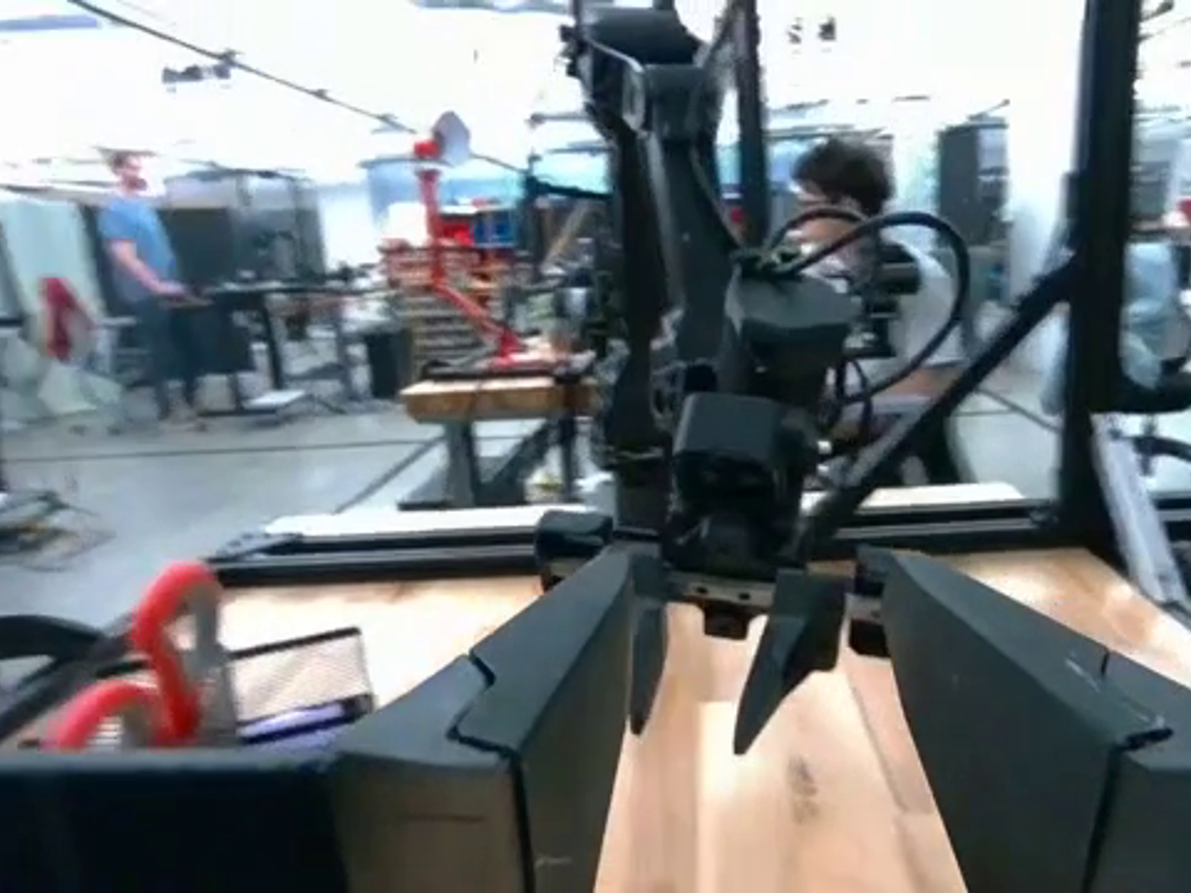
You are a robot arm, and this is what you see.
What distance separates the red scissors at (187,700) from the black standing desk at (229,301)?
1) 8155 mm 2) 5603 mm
2
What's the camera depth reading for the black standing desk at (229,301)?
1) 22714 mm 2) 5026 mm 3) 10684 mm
2
